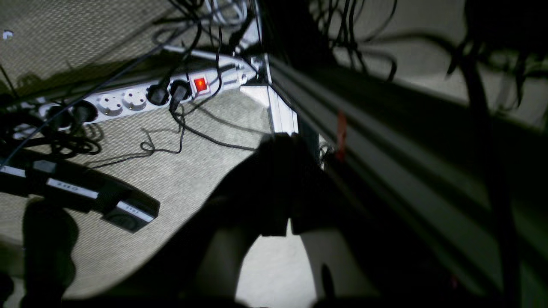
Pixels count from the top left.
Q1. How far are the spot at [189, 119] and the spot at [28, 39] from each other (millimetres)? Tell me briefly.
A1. Somewhere around 331 millimeters.

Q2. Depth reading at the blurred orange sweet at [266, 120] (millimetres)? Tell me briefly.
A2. I don't see the blurred orange sweet anywhere in the frame.

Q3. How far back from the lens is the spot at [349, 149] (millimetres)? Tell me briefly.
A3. Around 210 millimeters.

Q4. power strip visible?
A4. yes

